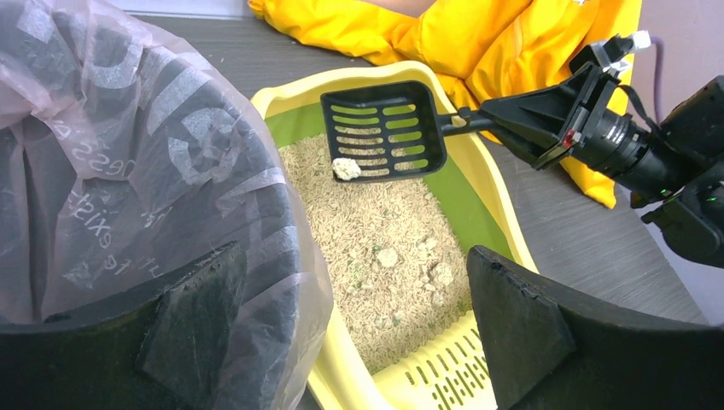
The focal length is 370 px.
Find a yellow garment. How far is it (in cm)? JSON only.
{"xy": [496, 46], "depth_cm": 56.1}
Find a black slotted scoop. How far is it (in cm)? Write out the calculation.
Location: (388, 128)
Edges: (329, 141), (486, 118)
Span in pixels = √((486 − 329)² + (141 − 118)²) = 159 px
Real span ≈ 15.9 cm
Depth = focal length × real span ÷ span in pixels = 370 × 15.9 ÷ 159 = 37.0 cm
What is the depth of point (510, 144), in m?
0.385
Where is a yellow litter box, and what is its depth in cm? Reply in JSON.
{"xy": [438, 379], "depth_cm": 31.8}
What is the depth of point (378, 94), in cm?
37.8
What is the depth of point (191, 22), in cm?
50.8
